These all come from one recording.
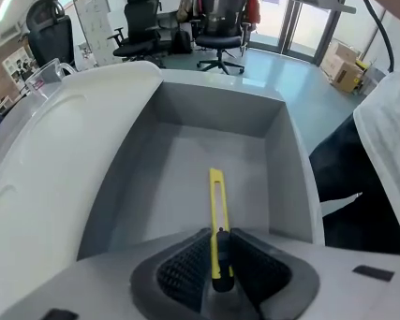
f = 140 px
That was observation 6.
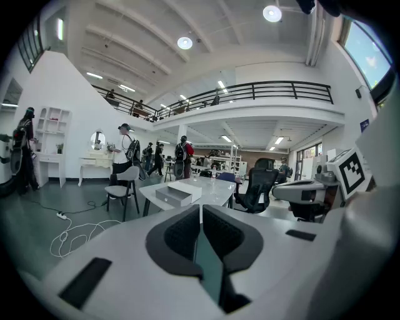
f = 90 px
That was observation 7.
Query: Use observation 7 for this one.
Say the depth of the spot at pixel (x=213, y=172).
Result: 1441 millimetres
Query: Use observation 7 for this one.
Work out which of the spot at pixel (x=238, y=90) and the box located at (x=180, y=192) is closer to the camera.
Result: The box located at (x=180, y=192)
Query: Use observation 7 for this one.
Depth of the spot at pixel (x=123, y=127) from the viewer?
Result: 1612 millimetres
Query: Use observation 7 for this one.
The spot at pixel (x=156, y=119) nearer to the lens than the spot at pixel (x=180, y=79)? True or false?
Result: False
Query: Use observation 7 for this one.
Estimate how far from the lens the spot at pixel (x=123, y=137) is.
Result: 1603 millimetres
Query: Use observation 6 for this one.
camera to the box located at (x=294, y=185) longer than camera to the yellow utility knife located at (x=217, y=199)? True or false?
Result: False
